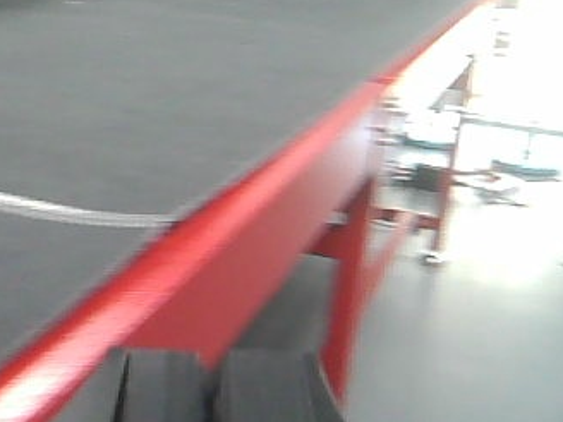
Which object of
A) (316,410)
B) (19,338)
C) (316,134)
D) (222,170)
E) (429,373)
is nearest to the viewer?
(316,410)

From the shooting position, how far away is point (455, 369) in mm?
1983

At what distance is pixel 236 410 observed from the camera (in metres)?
0.102

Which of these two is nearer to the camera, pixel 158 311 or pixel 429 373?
pixel 158 311

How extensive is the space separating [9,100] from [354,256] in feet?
1.753

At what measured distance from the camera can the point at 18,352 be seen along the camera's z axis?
0.431m

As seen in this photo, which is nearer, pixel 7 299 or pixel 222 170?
pixel 7 299

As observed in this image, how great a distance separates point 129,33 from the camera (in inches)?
49.93

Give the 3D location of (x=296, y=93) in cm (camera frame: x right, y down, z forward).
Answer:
(1.7, -13.7, 98.8)

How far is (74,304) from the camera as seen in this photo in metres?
0.460

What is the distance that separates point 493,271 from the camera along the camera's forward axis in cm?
252.7

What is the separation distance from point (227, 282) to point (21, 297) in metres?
0.178

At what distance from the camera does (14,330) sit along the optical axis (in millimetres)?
420

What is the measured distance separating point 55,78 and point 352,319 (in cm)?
53.8

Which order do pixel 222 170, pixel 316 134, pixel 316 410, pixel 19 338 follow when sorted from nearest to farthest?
pixel 316 410 → pixel 19 338 → pixel 222 170 → pixel 316 134

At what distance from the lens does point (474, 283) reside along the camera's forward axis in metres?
2.434

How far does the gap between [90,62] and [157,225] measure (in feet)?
1.824

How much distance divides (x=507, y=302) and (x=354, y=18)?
3.467 ft

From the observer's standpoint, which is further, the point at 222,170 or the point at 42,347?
the point at 222,170

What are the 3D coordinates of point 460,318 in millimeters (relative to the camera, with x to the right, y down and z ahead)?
(457, 275, 2230)

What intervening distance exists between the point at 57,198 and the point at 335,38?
85.0 centimetres

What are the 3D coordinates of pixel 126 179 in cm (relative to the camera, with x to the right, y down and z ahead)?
(-12.2, -2.6, 66.2)

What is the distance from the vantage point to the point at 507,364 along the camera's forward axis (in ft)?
6.675
